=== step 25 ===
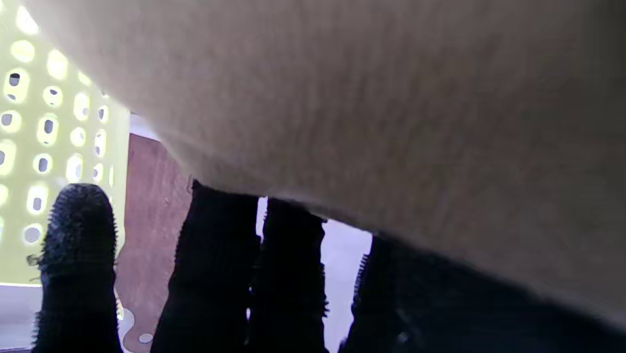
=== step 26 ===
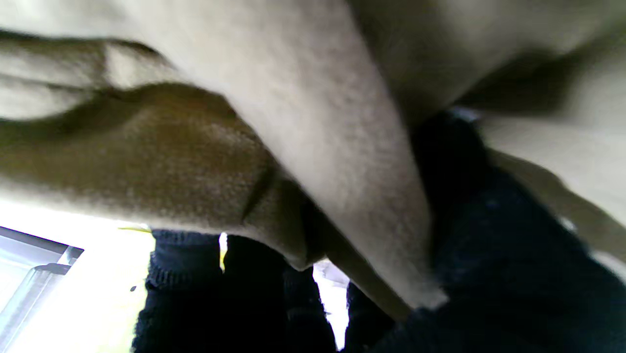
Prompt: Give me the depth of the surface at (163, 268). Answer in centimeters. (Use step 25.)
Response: 52.0

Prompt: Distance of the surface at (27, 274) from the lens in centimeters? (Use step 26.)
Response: 41.8

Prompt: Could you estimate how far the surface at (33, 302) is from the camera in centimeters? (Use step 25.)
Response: 40.8

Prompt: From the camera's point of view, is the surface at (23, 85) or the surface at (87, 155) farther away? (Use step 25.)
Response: surface at (87, 155)

